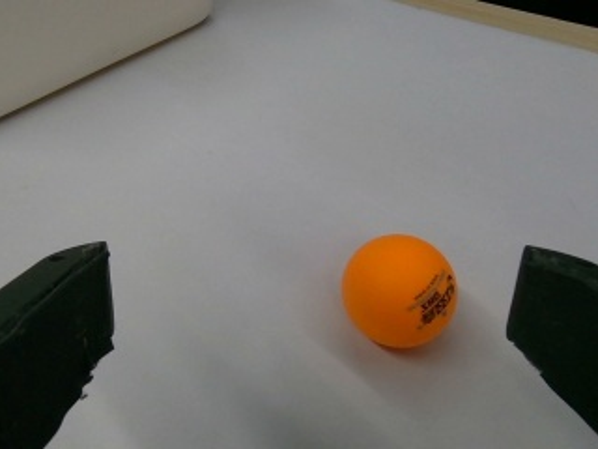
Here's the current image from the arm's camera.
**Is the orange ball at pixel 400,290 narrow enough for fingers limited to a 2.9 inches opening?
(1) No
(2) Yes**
2

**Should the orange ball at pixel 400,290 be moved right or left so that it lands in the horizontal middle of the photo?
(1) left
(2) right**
1

